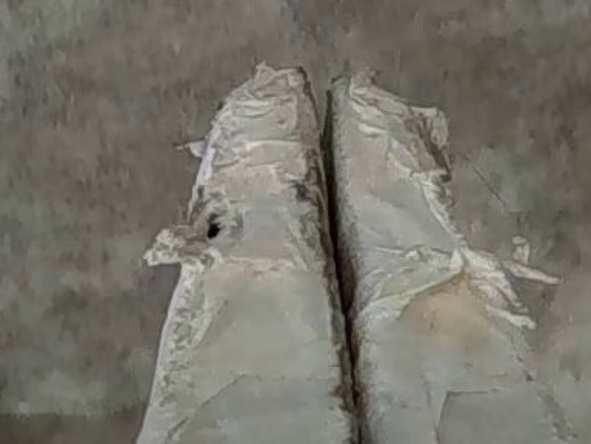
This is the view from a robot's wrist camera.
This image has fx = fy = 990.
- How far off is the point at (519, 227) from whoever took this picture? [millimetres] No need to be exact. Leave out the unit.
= 595
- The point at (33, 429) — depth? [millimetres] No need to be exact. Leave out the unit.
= 601
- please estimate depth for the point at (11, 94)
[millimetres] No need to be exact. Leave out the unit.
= 596
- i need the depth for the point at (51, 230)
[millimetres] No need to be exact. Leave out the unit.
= 598
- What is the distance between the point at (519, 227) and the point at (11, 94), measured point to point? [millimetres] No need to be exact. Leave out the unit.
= 316
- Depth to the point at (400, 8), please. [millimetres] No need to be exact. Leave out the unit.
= 592
